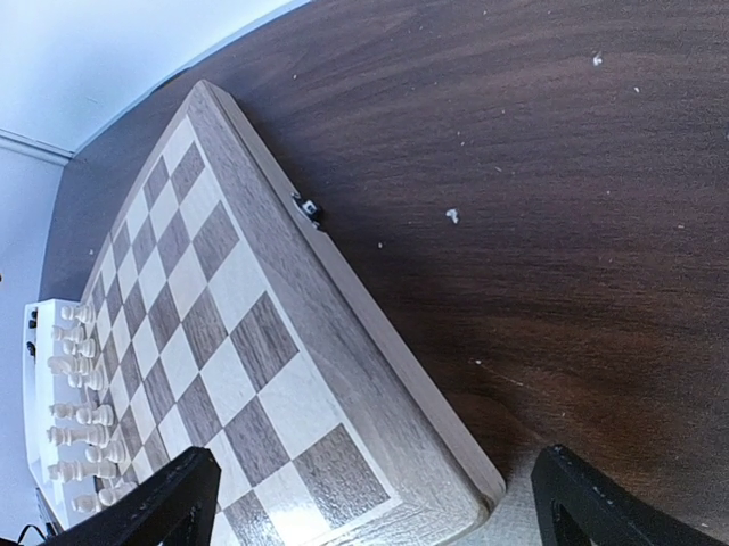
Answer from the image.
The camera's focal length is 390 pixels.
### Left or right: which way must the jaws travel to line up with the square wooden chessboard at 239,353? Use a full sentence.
To reach the square wooden chessboard at 239,353, the hand has to go left.

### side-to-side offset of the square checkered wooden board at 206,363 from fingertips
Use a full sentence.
Relative to the jaws, the side-to-side position of the square checkered wooden board at 206,363 is 7.9 cm left.

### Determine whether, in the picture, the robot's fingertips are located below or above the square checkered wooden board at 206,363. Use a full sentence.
The robot's fingertips appear below the square checkered wooden board at 206,363 in the picture.

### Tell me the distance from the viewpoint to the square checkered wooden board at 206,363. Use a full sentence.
Relative to the camera, the square checkered wooden board at 206,363 sits at a depth of 16.7 cm.

